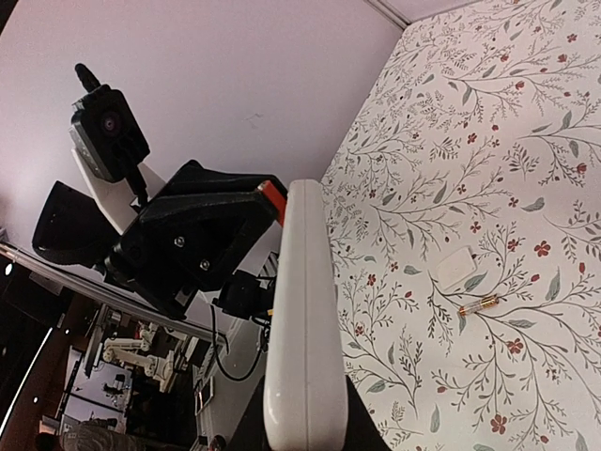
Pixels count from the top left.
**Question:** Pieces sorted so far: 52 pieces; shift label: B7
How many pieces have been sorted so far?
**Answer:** 52 pieces

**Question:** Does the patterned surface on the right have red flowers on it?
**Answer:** Yes, it does.

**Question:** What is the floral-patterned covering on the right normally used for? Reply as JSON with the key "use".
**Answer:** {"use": "covering and decorating a table or other surface"}

**Question:** How long would a straight line from the point at pixel (305, 320) to the small flat white cover plate at pixel (457, 268) be, in centimeters? Digits only.
**Answer:** 31.8

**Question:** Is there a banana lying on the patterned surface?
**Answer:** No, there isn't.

**Question:** In terms of depth, which comes first from the camera: the point at pixel (305, 320) or the small flat white cover plate at pixel (457, 268)?
**Answer:** point at pixel (305, 320)

